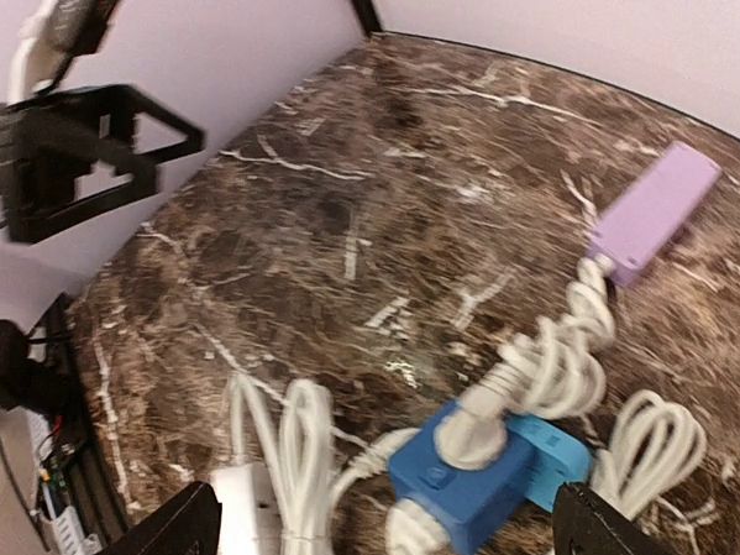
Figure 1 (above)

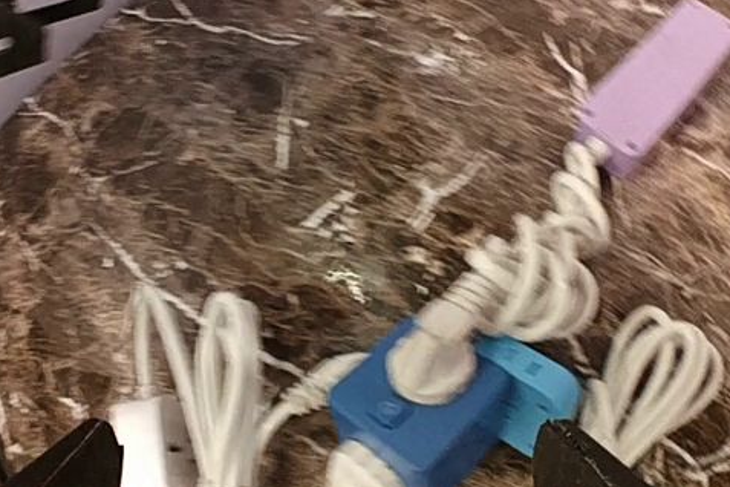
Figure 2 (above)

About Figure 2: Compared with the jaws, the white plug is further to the left in the image.
